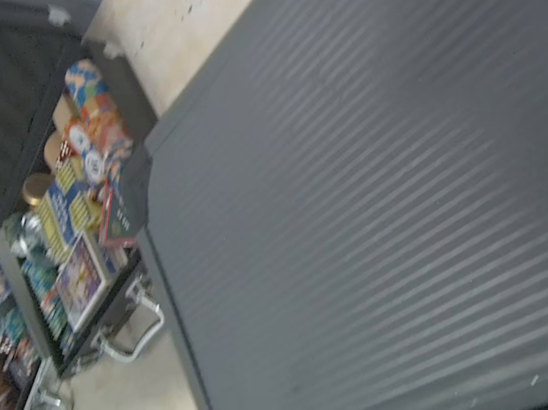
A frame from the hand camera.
the spot at (69,341) depth from viewpoint (cm) ... 54.0
depth of the large black case at (509,114) (cm) ... 13.1
which nearer the spot at (53,164) vs the spot at (268,232) ... spot at (268,232)
